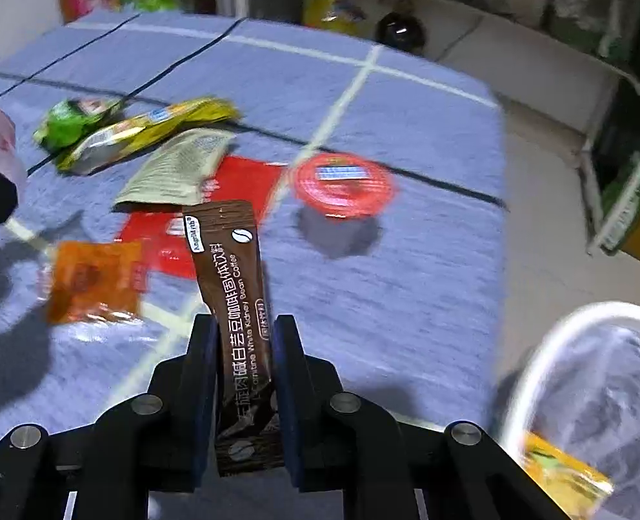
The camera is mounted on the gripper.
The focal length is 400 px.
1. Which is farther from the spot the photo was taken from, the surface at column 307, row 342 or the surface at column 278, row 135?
the surface at column 278, row 135
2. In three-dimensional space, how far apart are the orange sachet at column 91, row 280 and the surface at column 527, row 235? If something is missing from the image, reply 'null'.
36.4 inches
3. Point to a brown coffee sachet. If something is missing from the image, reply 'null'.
column 233, row 287
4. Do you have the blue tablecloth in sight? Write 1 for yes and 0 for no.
1
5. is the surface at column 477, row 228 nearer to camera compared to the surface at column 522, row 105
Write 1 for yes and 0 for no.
1
